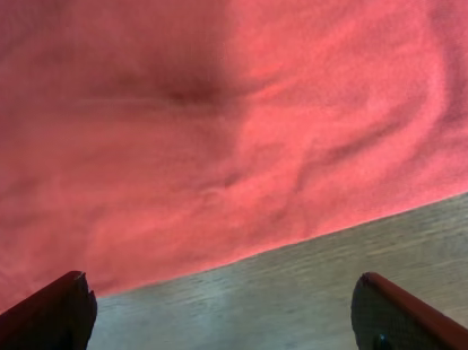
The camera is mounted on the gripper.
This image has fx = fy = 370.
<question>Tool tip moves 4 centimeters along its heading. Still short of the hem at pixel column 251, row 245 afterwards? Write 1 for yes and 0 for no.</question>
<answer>1</answer>
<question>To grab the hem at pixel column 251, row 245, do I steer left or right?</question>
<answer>right</answer>
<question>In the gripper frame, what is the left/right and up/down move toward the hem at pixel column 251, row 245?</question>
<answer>right by 1.5 centimeters; down by 4.7 centimeters</answer>
